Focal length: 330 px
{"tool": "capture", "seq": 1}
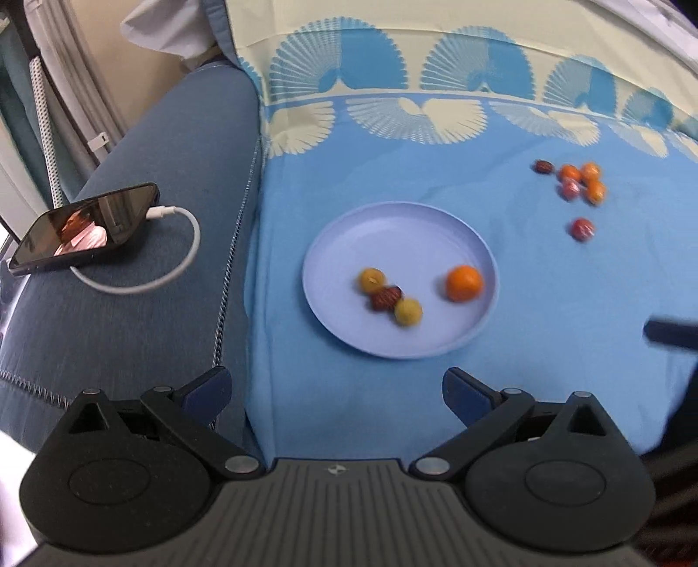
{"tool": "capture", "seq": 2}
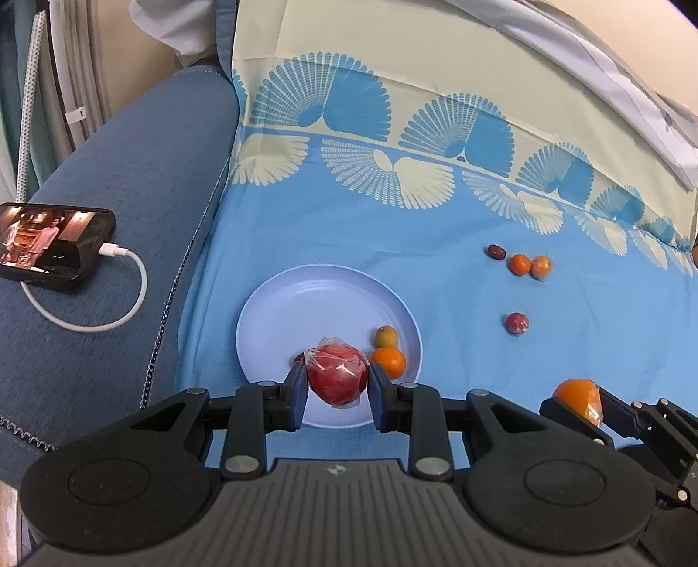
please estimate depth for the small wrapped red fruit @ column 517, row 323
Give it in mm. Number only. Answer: 398
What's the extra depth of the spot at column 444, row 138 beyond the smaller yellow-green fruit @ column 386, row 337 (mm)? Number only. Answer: 245
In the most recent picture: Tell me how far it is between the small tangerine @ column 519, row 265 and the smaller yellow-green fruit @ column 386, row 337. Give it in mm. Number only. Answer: 290
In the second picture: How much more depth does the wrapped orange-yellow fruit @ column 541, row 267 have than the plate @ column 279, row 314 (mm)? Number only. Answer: 109
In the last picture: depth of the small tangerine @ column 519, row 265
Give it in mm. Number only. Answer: 475
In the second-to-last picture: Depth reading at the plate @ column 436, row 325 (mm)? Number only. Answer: 302
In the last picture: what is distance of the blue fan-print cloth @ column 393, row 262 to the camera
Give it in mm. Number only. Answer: 457
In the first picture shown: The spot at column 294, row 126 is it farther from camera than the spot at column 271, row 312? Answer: yes
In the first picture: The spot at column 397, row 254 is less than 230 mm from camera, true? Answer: no
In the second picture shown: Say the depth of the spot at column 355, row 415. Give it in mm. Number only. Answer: 304
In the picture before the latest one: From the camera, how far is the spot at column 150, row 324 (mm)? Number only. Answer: 196
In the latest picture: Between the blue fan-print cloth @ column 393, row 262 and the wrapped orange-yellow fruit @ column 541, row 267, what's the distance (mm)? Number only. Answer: 265
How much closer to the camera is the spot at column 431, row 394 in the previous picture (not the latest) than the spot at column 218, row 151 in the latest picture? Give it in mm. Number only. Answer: 172
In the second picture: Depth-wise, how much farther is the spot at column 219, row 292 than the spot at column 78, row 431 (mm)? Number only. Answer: 214
